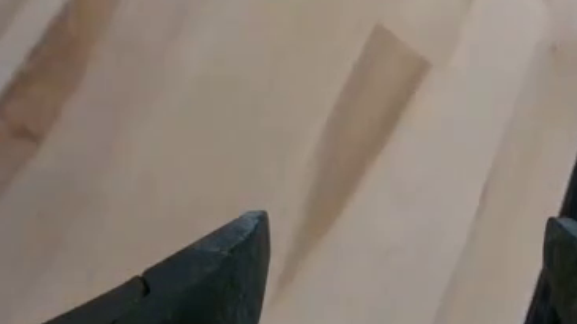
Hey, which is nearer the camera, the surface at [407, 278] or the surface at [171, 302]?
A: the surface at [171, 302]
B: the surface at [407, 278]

A

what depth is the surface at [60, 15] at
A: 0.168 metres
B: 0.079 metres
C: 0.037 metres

A

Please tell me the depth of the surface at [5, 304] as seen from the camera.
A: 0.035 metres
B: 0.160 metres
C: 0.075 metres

B

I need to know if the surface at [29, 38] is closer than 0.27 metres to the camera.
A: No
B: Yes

B

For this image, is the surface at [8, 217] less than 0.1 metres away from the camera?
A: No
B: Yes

A

